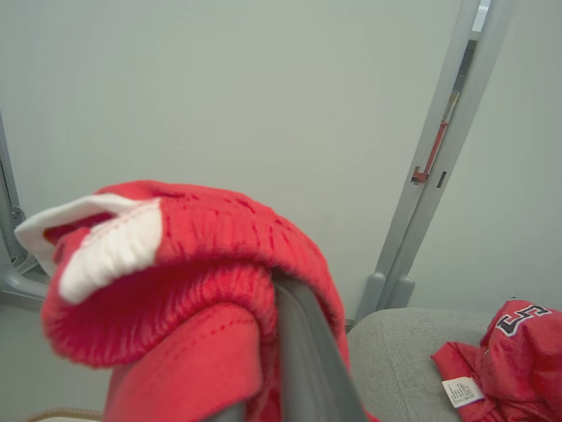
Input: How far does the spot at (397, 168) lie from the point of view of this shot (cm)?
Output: It's 64.0 centimeters away.
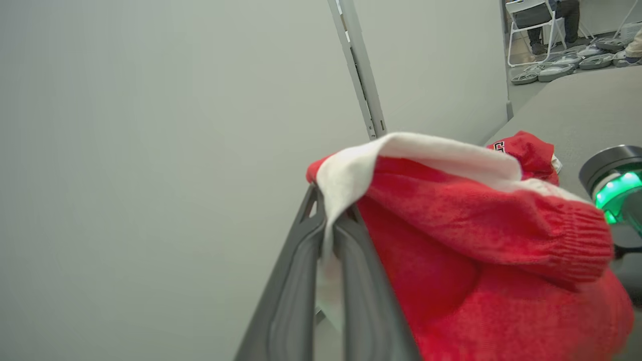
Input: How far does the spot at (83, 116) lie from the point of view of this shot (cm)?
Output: It's 40.7 centimeters away.
